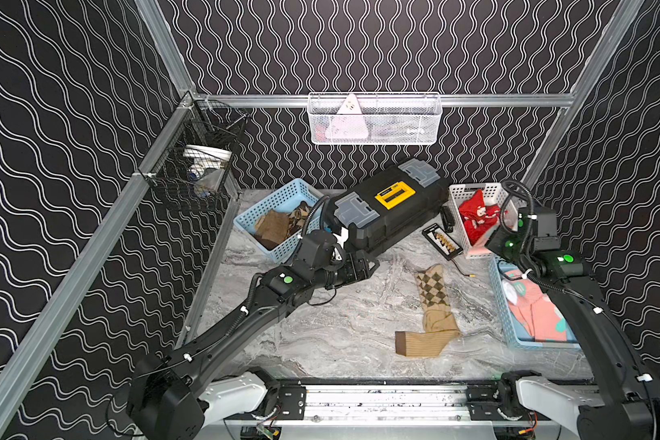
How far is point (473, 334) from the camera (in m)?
0.873
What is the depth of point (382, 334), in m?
0.870
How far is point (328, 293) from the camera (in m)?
0.948
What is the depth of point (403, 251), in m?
1.054
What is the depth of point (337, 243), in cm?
60.7
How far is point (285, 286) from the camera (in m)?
0.549
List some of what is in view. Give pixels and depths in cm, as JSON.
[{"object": "brown sock", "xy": [271, 230], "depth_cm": 99.9}, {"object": "black board yellow connectors", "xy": [441, 240], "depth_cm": 105.9}, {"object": "black stapler", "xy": [447, 218], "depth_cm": 111.0}, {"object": "red black cable yellow plug", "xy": [468, 275], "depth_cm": 98.5}, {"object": "tan plain sock", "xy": [441, 327], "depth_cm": 87.6}]
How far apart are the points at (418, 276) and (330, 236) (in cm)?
44.5
